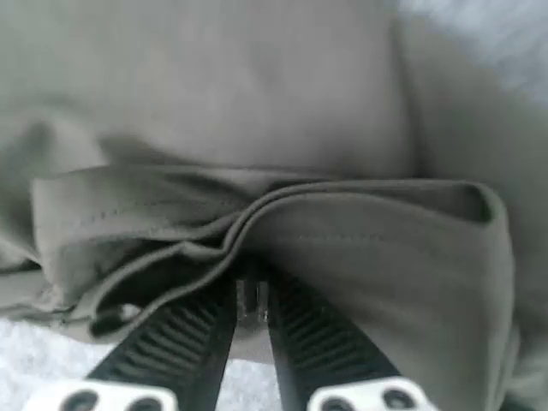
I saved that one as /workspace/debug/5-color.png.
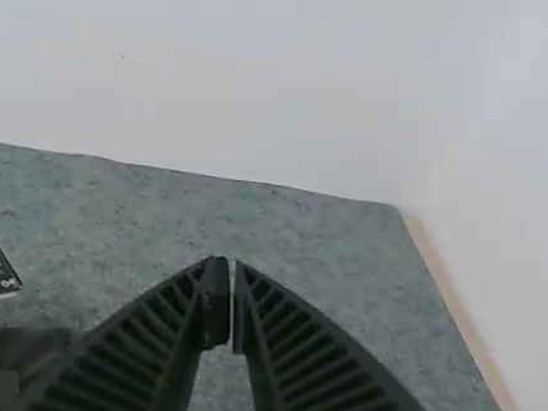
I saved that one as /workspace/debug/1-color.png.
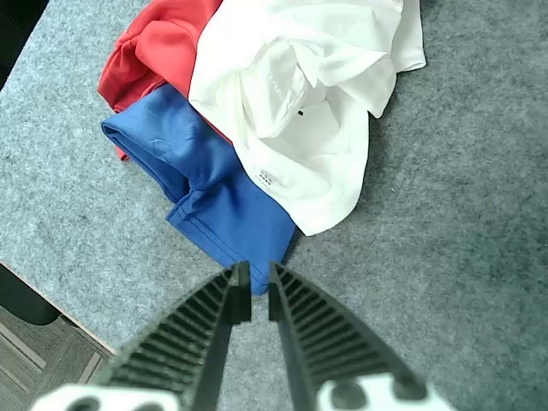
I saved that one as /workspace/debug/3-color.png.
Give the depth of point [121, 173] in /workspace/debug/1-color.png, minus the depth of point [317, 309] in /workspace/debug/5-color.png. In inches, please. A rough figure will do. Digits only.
20
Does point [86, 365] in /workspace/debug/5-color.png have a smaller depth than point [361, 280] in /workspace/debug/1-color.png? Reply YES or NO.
YES.
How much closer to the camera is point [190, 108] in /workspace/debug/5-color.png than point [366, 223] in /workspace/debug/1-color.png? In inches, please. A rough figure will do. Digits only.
24
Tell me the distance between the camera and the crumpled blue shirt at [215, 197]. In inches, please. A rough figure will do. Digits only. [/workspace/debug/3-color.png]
12
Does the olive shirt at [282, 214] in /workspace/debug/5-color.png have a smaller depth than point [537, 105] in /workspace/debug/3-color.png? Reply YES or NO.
YES.
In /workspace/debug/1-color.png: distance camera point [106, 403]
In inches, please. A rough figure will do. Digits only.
3
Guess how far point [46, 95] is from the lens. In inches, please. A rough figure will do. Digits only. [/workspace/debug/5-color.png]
5
